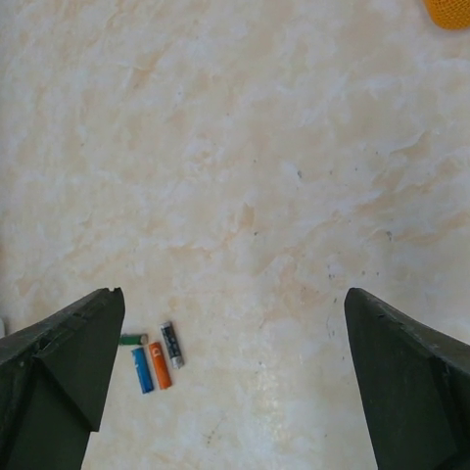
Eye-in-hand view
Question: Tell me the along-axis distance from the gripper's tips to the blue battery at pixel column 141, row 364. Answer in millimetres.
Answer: 89 millimetres

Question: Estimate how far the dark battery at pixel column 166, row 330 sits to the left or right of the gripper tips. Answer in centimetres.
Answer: Left 6.4 centimetres

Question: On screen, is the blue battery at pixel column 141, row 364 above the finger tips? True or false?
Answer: False

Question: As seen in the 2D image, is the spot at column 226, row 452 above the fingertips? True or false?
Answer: False

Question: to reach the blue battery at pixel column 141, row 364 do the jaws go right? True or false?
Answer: False

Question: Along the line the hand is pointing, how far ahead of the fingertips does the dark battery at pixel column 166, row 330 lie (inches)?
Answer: 4.2 inches

